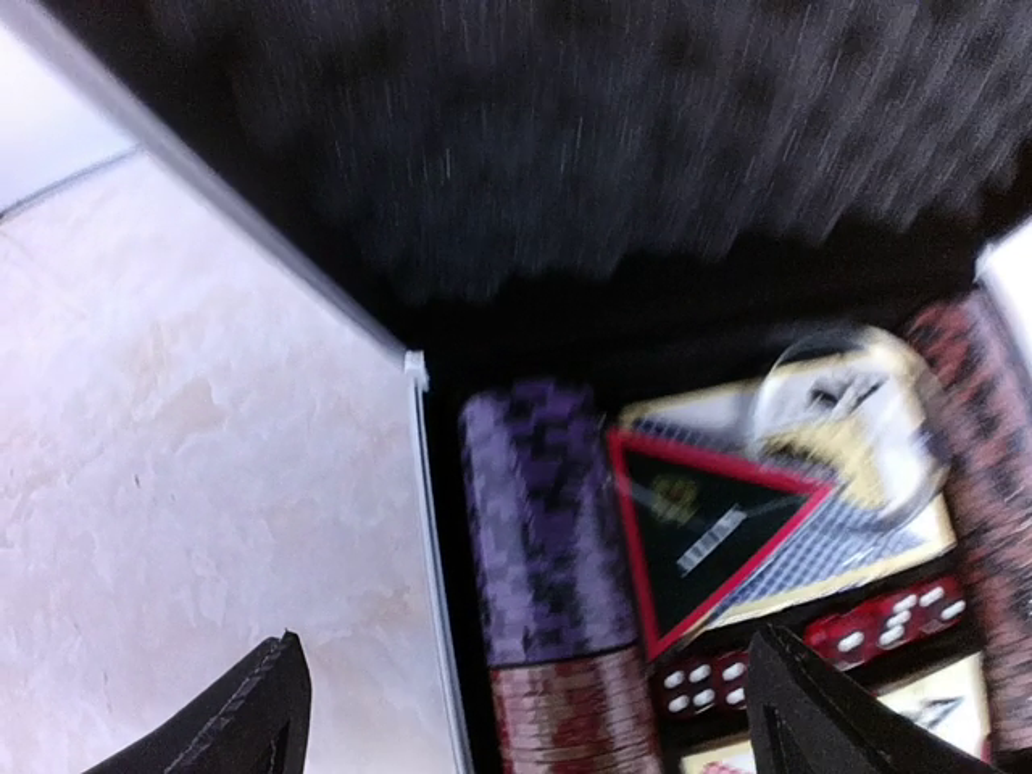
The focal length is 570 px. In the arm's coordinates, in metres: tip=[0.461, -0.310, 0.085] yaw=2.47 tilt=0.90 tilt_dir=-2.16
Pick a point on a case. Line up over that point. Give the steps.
Case: pixel (671, 326)
Going straight down, the gripper lands at: (537, 663)
Offset right in the picture: about 0.040 m
Offset up in the picture: about 0.087 m
Picture right, in the arm's axes = (cos(yaw), sin(yaw)) = (cos(2.47), sin(2.47)) = (-0.783, 0.622)
Picture up, in the arm's axes = (-sin(yaw), cos(yaw)) = (-0.622, -0.783)
Move = offset right * picture right + offset up * picture up = 0.040 * (-0.783, 0.622) + 0.087 * (-0.622, -0.783) = (-0.085, -0.043) m
Goal = tip + move = (0.461, -0.310) + (-0.085, -0.043) = (0.376, -0.353) m
Distance to move = sqrt((-0.085)^2 + (-0.043)^2) = 0.095 m
Lined up before the move (within 0.02 m)? 0.095 >= 0.02, so no
